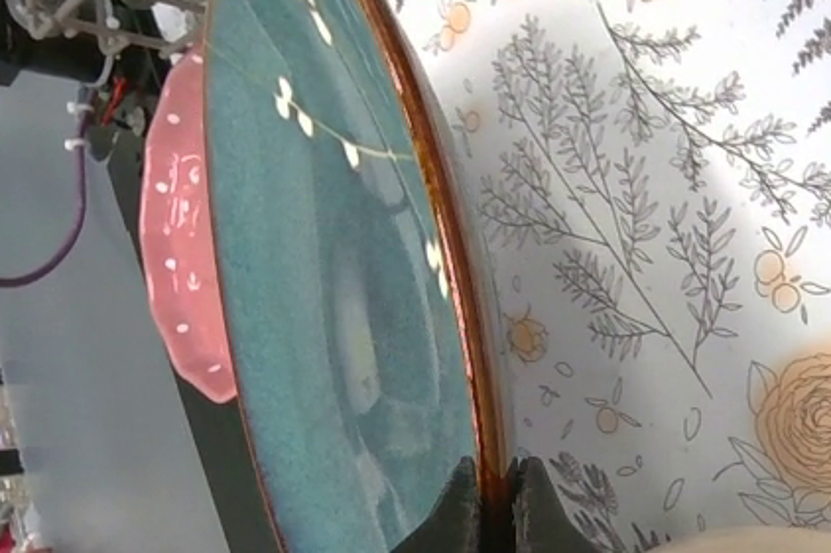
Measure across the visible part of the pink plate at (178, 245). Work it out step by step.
Real span ≈ 17.4 cm
Edges: (165, 84), (195, 386)
Apparent span = √((195 − 165)² + (386 − 84)²) = 303 px
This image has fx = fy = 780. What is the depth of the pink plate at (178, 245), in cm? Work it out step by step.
Distance = focal length × real span / apparent span = 780 × 17.4 / 303 = 44.8 cm
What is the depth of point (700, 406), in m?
0.245
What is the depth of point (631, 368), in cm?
26.2
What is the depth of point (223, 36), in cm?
22.3
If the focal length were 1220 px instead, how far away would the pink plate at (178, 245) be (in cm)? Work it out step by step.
Distance = focal length × real span / apparent span = 1220 × 17.4 / 303 = 70.1 cm
